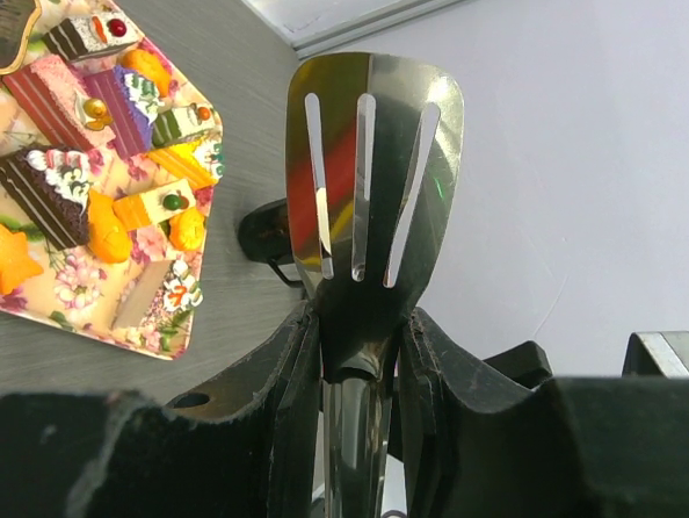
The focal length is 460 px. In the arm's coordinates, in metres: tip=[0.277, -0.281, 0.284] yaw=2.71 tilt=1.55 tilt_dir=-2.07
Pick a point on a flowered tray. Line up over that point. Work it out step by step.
Flowered tray: at (78, 292)
Where the gripper would land: left of the image
Offset right in the image ≈ 0.065 m
Offset up in the image ≈ 0.109 m
Image right, in the arm's axes = (cos(yaw), sin(yaw)) = (cos(2.71), sin(2.71)) = (-0.908, 0.418)
Image up, in the arm's axes = (-sin(yaw), cos(yaw)) = (-0.418, -0.908)
Move = offset right × image right + offset up × image up = 0.065 × (-0.908, 0.418) + 0.109 × (-0.418, -0.908) = (-0.105, -0.072) m
Goal = tip + move = (0.277, -0.281) + (-0.105, -0.072) = (0.172, -0.353) m
Length of the move = √((-0.105)² + (-0.072)²) = 0.127 m
Lined up to begin with (within 0.02 m)? 0.127 ≥ 0.02, so no
